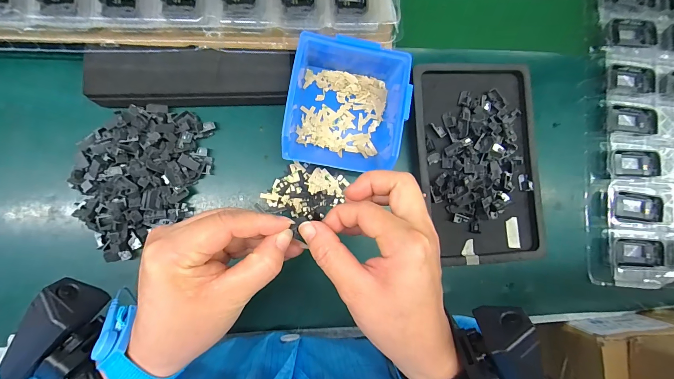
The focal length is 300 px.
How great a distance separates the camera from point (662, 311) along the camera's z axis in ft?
1.333

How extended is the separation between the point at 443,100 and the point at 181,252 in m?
0.339

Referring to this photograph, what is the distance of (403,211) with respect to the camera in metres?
0.194

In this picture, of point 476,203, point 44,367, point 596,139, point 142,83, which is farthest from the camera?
point 596,139

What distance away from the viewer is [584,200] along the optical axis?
0.398m

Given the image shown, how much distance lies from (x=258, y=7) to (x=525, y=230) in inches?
16.16

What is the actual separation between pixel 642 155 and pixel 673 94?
0.096 m

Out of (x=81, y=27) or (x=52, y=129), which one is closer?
(x=81, y=27)

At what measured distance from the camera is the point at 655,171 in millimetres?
399

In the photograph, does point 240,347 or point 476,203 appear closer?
point 240,347

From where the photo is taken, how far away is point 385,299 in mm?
170

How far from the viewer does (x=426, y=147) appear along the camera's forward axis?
0.360 meters

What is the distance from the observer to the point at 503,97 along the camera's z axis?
1.220 feet

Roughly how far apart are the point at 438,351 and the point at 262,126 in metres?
0.293

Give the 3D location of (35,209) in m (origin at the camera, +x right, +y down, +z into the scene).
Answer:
(-0.335, 0.022, 0.329)

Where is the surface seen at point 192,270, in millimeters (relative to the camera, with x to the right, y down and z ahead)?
(-81, 45, 165)

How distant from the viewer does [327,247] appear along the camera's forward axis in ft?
0.608

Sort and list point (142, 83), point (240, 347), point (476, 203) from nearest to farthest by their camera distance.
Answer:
point (240, 347) < point (142, 83) < point (476, 203)

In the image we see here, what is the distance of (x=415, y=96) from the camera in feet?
1.186

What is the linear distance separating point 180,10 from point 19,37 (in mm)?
161

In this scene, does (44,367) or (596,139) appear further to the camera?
(596,139)

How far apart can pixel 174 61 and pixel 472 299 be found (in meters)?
0.454

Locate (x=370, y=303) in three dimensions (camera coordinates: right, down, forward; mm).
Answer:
(19, 67, 173)
